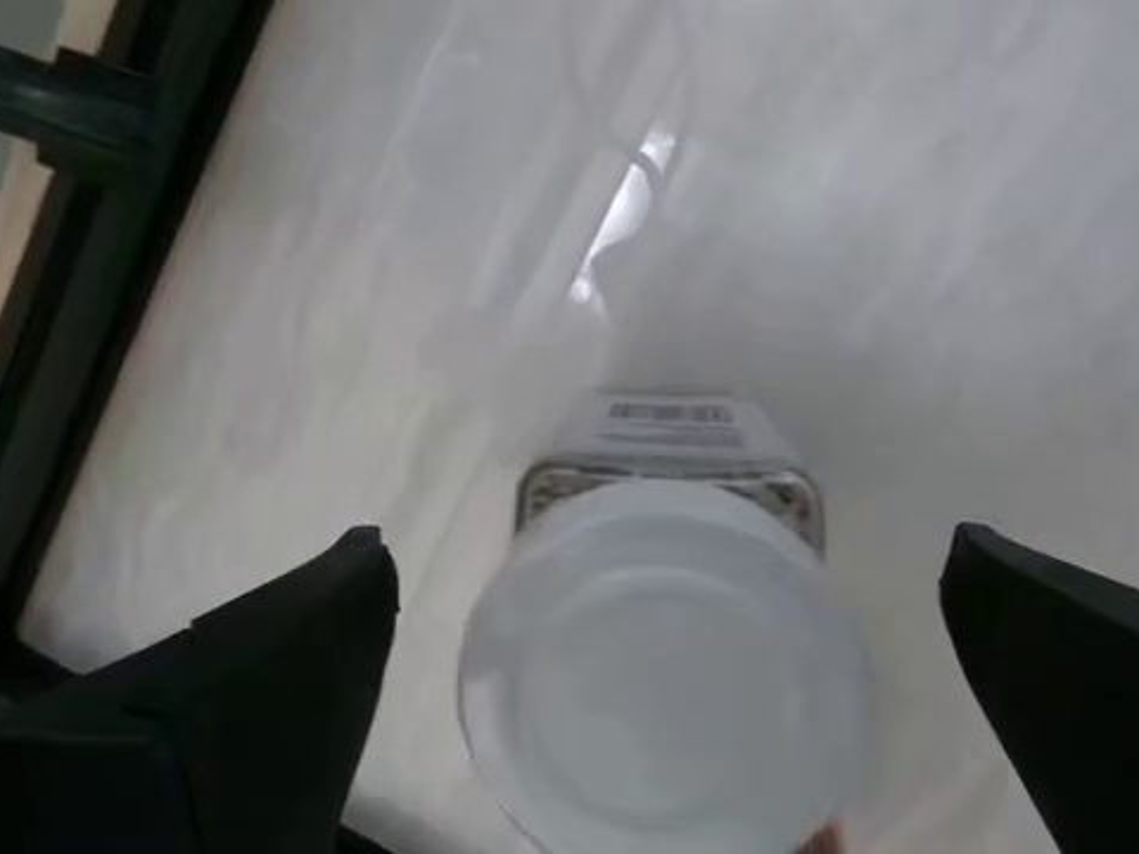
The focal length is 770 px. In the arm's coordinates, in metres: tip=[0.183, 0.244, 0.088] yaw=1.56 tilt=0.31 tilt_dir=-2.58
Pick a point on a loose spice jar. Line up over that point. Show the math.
Loose spice jar: at (660, 672)
Where the gripper would land: (670, 570)
Gap right in the picture ~ 0.001 m
Gap up in the picture ~ -0.004 m
Picture right, in the arm's axes = (cos(yaw), sin(yaw)) = (cos(1.56), sin(1.56)) = (0.011, 1.000)
Picture up, in the arm's axes = (-sin(yaw), cos(yaw)) = (-1.000, 0.011)
Move = gap right * picture right + gap up * picture up = 0.001 * (0.011, 1.000) + (-0.004) * (-1.000, 0.011) = (0.004, 0.001) m
New position = tip + move = (0.183, 0.244) + (0.004, 0.001) = (0.187, 0.245) m
Length of the move = sqrt(0.004**2 + 0.001**2) = 0.004 m
Lined up already (within 0.02 m)? 0.004 < 0.02, so yes
